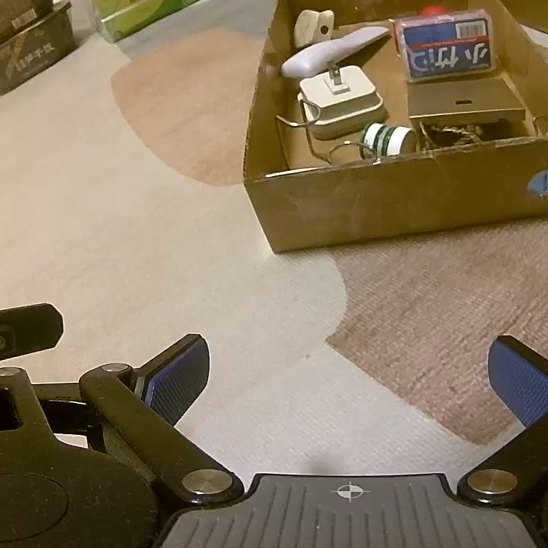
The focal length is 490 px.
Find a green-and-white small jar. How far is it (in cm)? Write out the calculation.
Location: (388, 141)
Edges: (360, 138), (417, 145)
Size in the image = sqrt((417 - 360)**2 + (145 - 138)**2) = 57 px
Physical size ~ 4.0 cm
Distance = focal length * physical size / size in the image = 490 * 4.0 / 57 = 34.4 cm
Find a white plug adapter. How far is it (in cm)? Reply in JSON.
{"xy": [344, 104], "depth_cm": 37.3}
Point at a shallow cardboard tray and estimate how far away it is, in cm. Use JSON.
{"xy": [416, 198], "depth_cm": 28.4}
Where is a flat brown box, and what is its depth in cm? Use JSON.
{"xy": [468, 101], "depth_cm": 35.3}
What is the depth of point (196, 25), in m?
0.63
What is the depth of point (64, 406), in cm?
7.8
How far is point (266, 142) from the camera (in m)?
0.33
